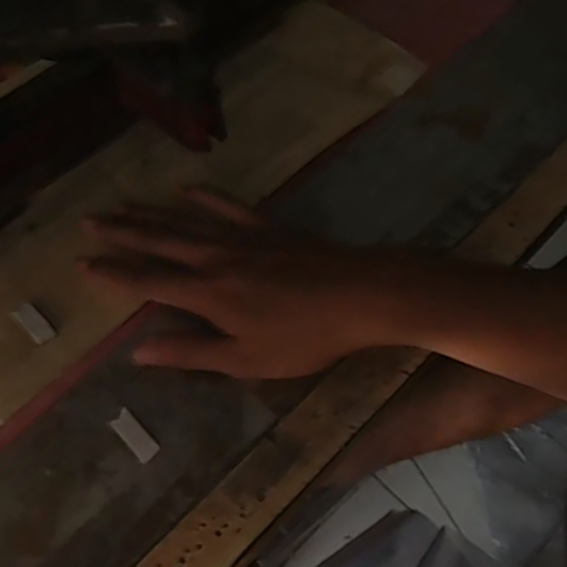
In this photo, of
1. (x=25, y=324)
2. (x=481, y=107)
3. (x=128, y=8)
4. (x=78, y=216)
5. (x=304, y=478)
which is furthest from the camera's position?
(x=481, y=107)

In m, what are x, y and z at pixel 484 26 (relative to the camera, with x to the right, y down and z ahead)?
(0.164, -0.210, 0.516)

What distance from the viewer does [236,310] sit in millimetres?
348

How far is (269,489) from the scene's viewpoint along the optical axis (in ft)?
1.125

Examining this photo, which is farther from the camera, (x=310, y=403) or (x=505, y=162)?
(x=505, y=162)

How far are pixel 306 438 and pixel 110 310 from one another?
5.38 inches

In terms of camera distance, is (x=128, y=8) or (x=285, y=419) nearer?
(x=128, y=8)

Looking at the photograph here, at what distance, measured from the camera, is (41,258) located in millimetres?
406

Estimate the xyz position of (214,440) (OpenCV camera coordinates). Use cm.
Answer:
(-3.8, 8.5, 35.0)

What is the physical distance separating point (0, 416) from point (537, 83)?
0.434m

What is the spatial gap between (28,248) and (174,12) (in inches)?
7.77

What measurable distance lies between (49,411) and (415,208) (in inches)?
10.30

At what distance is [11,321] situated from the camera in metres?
0.385

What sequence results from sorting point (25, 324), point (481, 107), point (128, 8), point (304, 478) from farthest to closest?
point (481, 107)
point (25, 324)
point (304, 478)
point (128, 8)

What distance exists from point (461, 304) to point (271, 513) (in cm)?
15.1

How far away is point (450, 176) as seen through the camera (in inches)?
17.57

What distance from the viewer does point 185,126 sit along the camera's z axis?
358 millimetres

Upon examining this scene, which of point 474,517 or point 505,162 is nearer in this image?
point 505,162

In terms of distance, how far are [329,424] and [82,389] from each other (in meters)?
0.140

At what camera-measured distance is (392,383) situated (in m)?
0.374

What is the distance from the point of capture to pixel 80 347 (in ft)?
1.233

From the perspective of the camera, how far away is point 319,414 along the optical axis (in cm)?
36.3

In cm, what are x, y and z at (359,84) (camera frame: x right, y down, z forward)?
(6.0, -15.7, 50.1)
